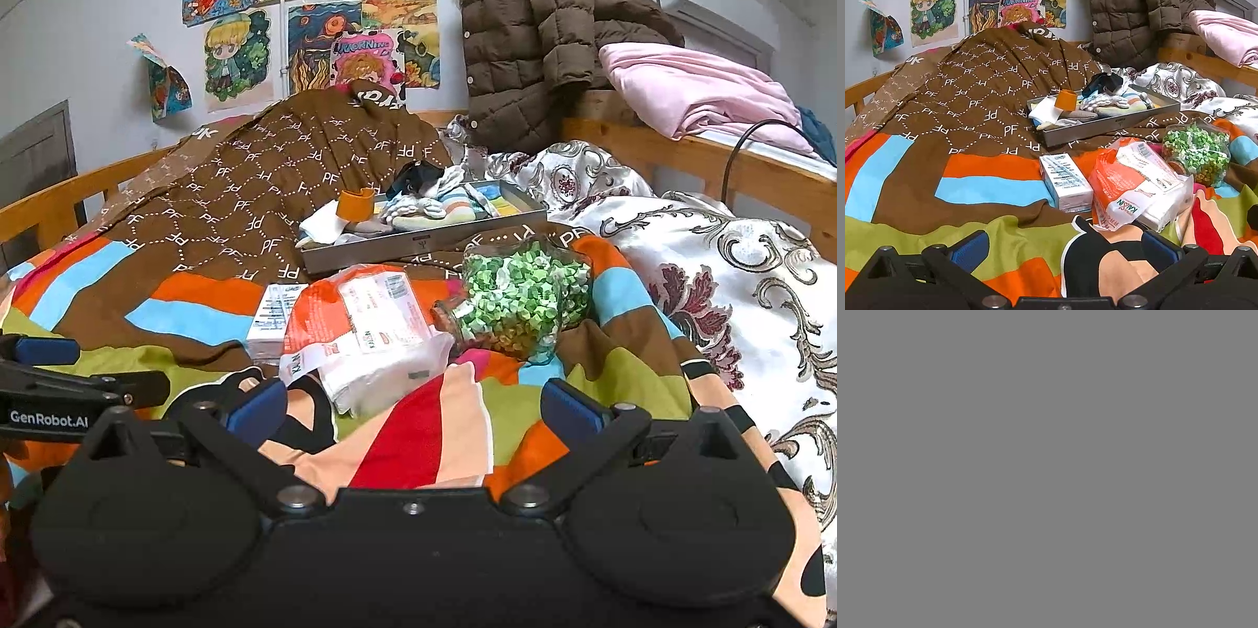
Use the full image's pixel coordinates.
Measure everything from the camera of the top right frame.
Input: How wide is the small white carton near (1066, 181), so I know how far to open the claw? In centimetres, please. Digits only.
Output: 6
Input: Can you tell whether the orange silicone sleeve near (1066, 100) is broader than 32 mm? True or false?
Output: true
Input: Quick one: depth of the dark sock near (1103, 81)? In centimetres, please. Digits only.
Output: 54
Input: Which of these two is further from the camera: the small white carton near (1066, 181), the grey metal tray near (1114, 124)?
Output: grey metal tray
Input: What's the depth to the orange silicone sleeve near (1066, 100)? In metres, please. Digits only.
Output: 0.54
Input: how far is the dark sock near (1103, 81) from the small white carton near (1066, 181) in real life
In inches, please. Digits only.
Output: 12
